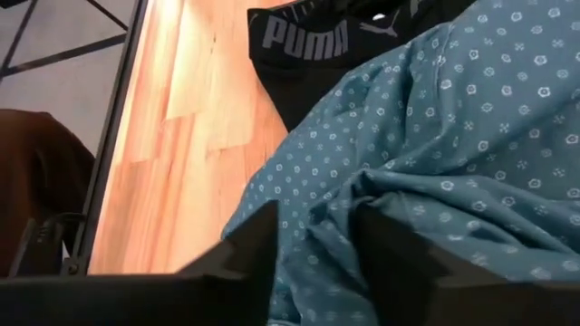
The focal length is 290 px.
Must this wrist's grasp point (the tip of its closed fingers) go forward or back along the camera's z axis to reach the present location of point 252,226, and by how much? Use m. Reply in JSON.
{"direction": "back", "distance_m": 0.028}

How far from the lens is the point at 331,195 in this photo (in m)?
0.112

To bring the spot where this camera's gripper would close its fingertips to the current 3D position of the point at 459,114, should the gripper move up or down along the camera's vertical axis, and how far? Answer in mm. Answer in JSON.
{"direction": "up", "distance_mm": 36}

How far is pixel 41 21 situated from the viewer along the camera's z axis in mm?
1932

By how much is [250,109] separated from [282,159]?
11.4 centimetres

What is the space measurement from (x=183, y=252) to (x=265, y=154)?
3.60 inches

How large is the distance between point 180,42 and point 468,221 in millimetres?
305

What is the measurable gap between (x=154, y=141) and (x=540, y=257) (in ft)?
0.865

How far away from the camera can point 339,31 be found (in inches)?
8.49

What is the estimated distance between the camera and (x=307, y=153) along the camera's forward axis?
0.436 feet

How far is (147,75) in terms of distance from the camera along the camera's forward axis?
0.294 meters

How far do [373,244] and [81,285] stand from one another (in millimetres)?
72

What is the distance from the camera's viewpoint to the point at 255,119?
0.770ft

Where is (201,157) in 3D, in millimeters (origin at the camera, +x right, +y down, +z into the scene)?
(-72, -6, 237)

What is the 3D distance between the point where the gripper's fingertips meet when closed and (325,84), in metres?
0.127

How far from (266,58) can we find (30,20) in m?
2.641

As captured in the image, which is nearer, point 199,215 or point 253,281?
point 253,281

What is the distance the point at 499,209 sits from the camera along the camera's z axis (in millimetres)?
84

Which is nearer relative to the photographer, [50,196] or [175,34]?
[175,34]

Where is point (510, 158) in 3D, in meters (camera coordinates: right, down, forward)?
(0.072, -0.002, 0.095)

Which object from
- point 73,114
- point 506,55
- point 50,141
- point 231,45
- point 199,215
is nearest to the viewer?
point 506,55

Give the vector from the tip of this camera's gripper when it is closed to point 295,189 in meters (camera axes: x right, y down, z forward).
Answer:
(-0.009, -0.008, 0.020)

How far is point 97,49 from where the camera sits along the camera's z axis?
5.292ft

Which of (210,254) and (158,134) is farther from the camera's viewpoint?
(158,134)

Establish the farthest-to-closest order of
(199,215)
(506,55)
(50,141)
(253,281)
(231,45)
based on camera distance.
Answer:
(50,141)
(231,45)
(199,215)
(506,55)
(253,281)

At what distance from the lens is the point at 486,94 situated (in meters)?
0.098

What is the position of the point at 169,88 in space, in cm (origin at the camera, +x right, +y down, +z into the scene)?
(-11.6, -7.3, 27.7)
